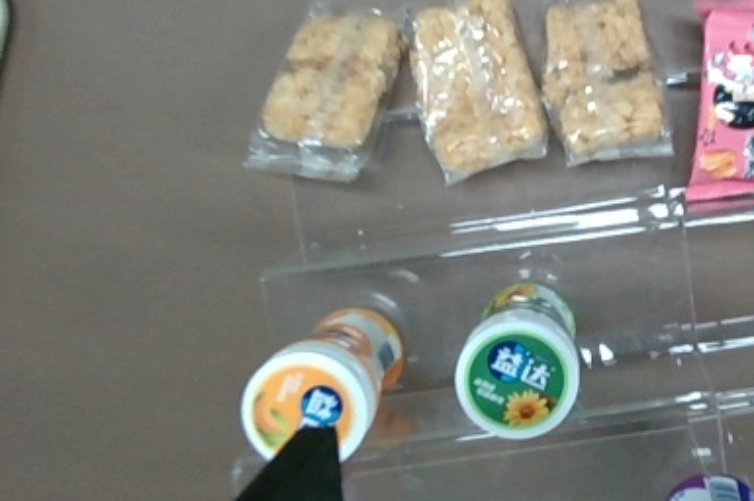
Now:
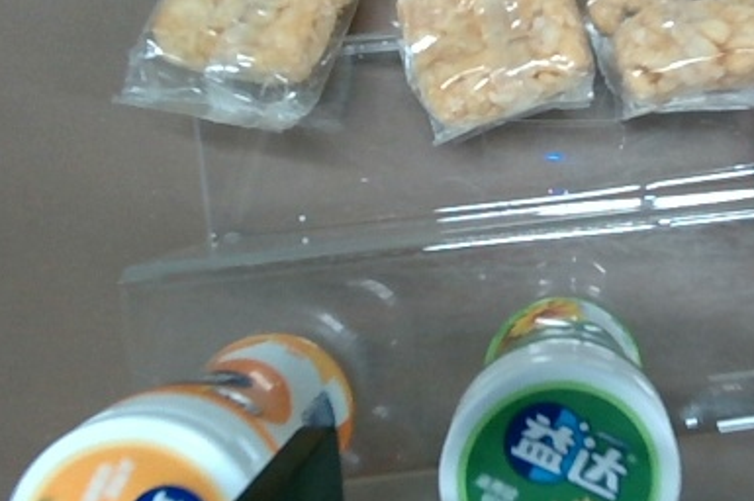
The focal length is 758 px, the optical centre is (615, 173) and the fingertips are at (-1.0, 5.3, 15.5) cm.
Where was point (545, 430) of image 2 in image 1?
[508, 355]
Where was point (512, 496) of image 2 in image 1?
[492, 388]
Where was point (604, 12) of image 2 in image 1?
[553, 94]
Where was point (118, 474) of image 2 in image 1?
[296, 380]
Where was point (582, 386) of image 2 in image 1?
[527, 332]
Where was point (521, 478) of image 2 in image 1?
[497, 379]
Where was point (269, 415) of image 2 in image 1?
[362, 352]
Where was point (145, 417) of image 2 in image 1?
[305, 352]
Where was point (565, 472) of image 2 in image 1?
[518, 376]
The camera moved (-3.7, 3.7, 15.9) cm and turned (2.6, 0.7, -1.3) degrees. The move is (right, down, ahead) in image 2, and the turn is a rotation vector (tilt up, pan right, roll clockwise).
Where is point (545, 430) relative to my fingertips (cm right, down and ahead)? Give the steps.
Match in image 1: (508, 355)
Lens distortion: small
Without the rotation = (508, 355) rotated by (-2.6, -0.7, 1.3) degrees = (493, 390)
Shift in x = 493 − 545 = -52 px
Pixels from centre = 493 − 615 = -122 px
Depth = (focal length × move right − pixels from centre × move ahead) / shift = (758 × (-3.7) − (-122) × 15.9) / (-52) = (-2804.6 − (-1939.8)) / (-52) = -864.8 / (-52) = 16.6 cm
Right of the camera = (x − centre x) × depth / focal length = (545 − 615) × 16.6 / 758 = -1.5 cm
Down from the camera = (y − centre y) × depth / focal length = (430 − 173) × 16.6 / 758 = 5.6 cm
From the fingertips = (right, down, depth) − fingertips = (-1.5, 5.6, 16.6) − (-1.0, 5.3, 15.5) = (-0.5, 0.3, 1.1) cm
Between the fingers? maybe
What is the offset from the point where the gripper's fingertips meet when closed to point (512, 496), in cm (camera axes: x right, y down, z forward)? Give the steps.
Match in image 1: (492, 388)
Lens distortion: small
Without the rotation = (492, 388) rotated by (-2.6, -0.7, 1.3) degrees = (475, 423)
Shift in y = 423 − 496 = -73 px
Pixels from centre = 423 − 173 = 250 px
Depth = (focal length × move down − pixels from centre × move ahead) / shift = (758 × 3.7 − 250 × 15.9) / (-73) = (2804.6 − 3975) / (-73) = -1170.4 / (-73) = 16.0 cm
Right of the camera = (x − centre x) × depth / focal length = (512 − 615) × 16.0 / 758 = -2.2 cm
Down from the camera = (y − centre y) × depth / focal length = (496 − 173) × 16.0 / 758 = 6.8 cm
From the fingertips = (right, down, depth) − fingertips = (-2.2, 6.8, 16.0) − (-1.0, 5.3, 15.5) = (-1.2, 1.5, 0.5) cm
Between the fingers? maybe
